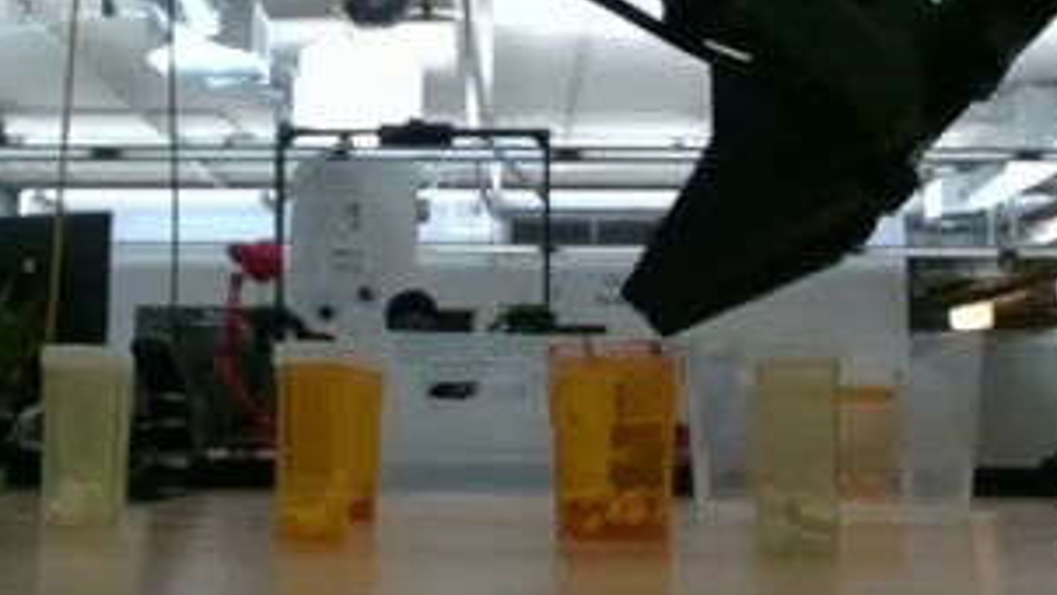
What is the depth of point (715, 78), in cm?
33.9
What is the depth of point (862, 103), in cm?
29.7
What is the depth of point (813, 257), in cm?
42.3
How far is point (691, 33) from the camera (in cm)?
42.9
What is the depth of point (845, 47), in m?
0.300
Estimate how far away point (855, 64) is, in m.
0.299
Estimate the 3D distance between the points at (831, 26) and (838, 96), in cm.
1.9
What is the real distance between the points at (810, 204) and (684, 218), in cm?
3.9
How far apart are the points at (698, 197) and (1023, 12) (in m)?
0.121
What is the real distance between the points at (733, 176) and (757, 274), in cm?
8.2
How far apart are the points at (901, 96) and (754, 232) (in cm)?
6.5
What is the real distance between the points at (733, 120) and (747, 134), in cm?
0.7
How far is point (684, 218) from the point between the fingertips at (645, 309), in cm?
5.2
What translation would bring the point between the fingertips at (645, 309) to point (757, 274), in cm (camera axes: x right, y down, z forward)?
4.5, -1.3, 2.7
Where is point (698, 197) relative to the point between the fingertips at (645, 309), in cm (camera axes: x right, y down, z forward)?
1.0, -3.4, -4.5
